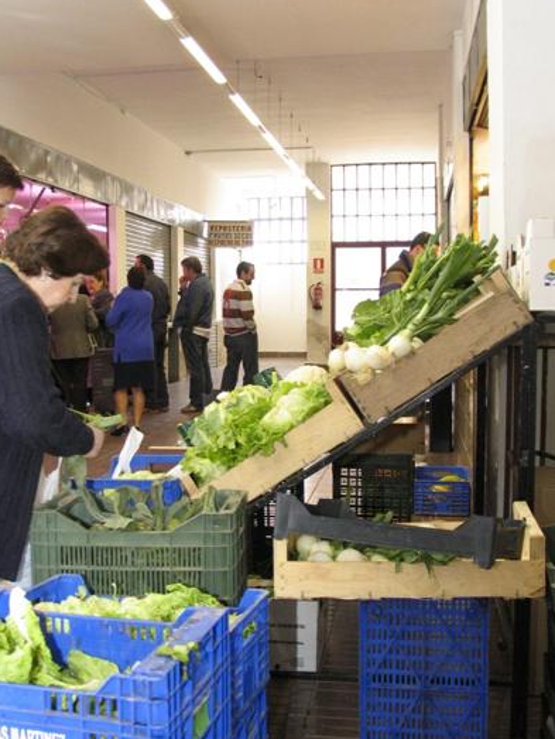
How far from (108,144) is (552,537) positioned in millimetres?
11782

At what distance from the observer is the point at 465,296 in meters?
3.42

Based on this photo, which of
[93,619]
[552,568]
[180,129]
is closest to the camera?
[93,619]

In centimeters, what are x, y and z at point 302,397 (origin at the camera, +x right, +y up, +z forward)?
(10, -11, 353)

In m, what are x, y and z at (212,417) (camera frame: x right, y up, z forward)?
(-0.26, -0.19, 3.74)

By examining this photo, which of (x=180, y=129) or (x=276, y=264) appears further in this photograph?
(x=276, y=264)

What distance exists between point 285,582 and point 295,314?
21.1m

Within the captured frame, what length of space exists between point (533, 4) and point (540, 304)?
153 centimetres

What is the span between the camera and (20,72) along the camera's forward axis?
31.8ft

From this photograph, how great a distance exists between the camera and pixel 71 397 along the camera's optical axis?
32.3 feet

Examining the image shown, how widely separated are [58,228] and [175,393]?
12515 millimetres

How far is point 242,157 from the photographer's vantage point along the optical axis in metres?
18.9

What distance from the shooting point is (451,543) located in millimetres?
2686

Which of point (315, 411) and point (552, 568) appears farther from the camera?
point (315, 411)

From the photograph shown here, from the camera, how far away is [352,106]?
1402cm

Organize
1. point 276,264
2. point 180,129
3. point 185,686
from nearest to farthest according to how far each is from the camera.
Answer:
1. point 185,686
2. point 180,129
3. point 276,264

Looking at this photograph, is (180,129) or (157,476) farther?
(180,129)

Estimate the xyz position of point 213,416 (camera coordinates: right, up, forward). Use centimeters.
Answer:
(-26, -19, 376)

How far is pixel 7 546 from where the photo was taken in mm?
2549

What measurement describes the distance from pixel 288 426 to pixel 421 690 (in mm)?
1013

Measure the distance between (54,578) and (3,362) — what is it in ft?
1.85

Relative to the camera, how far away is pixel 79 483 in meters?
3.21

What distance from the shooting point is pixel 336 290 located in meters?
22.5
